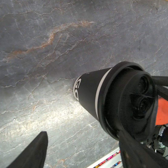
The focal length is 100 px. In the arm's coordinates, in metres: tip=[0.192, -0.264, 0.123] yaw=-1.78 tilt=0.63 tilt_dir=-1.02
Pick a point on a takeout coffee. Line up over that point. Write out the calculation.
Takeout coffee: at (91, 96)
Spot straight below the gripper: (52, 105)
Offset right in the picture ≈ 0.028 m
Offset up in the picture ≈ 0.029 m
Picture right, in the arm's axes = (cos(yaw), sin(yaw)) = (cos(-1.78), sin(-1.78)) = (-0.208, -0.978)
Picture up, in the arm's axes = (-sin(yaw), cos(yaw)) = (0.978, -0.208)
Move = offset right × picture right + offset up × picture up = 0.028 × (-0.208, -0.978) + 0.029 × (0.978, -0.208) = (0.023, -0.033) m
Goal = tip + move = (0.192, -0.264) + (0.023, -0.033) = (0.215, -0.297) m
Distance to move = √(0.023² + (-0.033)²) = 0.040 m
Lined up already (within 0.02 m)? 0.040 ≥ 0.02, so no
